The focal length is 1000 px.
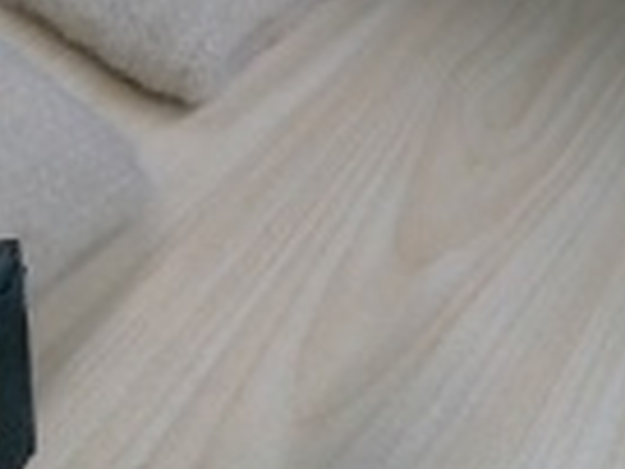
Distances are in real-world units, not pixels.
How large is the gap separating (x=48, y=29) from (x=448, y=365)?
0.101 meters

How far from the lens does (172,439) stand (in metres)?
0.151

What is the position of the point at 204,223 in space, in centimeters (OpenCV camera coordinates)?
(-1.9, -0.2, 17.9)

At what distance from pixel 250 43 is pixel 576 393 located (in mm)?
95

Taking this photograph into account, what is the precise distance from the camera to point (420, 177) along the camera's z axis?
206mm

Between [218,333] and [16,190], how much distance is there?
0.040m

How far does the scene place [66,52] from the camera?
0.193 metres

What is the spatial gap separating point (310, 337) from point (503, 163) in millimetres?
71

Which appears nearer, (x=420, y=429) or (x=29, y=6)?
(x=420, y=429)

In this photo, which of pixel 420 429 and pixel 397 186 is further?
pixel 397 186

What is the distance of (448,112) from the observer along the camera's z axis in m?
0.222

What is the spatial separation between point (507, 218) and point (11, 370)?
137 millimetres

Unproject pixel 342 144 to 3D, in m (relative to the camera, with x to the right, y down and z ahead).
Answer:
(0.006, -0.018, 0.204)

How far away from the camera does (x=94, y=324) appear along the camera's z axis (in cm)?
15.8

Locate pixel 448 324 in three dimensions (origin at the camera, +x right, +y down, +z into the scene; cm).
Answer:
(2.5, 1.6, 18.4)

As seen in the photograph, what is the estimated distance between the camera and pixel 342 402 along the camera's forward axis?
16.5 centimetres

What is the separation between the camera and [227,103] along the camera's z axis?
0.655ft

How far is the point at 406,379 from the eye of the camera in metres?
0.173

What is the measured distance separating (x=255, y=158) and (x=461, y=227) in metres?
0.044

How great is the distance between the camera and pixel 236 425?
15.6 cm
